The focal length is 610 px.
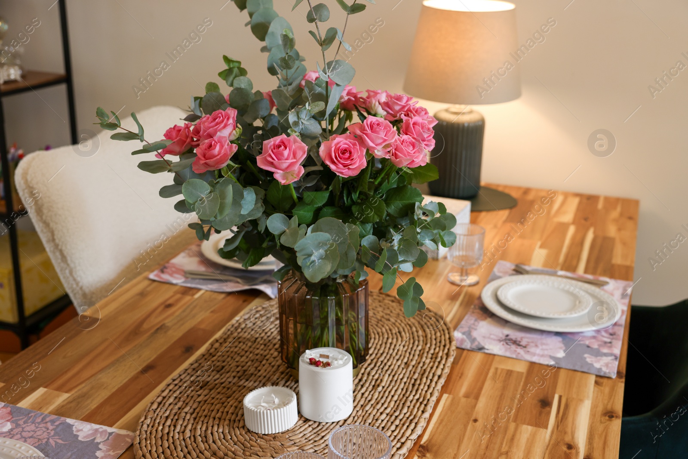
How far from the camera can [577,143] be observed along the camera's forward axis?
1937 mm

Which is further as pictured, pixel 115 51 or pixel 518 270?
pixel 115 51

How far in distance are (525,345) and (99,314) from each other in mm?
795

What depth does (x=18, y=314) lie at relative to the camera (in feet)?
7.26

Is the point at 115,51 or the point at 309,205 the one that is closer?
the point at 309,205

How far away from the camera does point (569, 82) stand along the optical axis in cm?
189

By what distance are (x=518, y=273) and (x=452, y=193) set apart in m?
0.57

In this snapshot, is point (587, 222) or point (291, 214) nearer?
point (291, 214)

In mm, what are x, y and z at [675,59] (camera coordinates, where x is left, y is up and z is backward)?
(-954, 489, -1765)

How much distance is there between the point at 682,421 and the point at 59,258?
1.40 meters

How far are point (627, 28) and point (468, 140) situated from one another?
0.56 m

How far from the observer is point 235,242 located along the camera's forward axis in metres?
0.86

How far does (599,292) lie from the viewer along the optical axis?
1222 mm

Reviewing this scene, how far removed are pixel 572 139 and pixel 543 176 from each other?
15cm

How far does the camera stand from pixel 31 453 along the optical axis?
2.61 ft

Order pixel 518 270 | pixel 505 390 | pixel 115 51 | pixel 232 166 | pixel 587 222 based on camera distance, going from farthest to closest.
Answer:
1. pixel 115 51
2. pixel 587 222
3. pixel 518 270
4. pixel 505 390
5. pixel 232 166

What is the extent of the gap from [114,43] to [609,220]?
1881 mm

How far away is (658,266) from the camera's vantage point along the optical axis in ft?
6.42

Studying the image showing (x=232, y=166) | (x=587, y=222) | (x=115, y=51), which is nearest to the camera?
(x=232, y=166)

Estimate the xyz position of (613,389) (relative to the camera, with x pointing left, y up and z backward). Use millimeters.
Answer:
(-423, -250, -962)

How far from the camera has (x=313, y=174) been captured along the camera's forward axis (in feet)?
2.77

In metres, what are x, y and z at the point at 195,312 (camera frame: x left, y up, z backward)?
(0.29, -0.16, -1.19)

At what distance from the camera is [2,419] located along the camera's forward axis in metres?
0.87
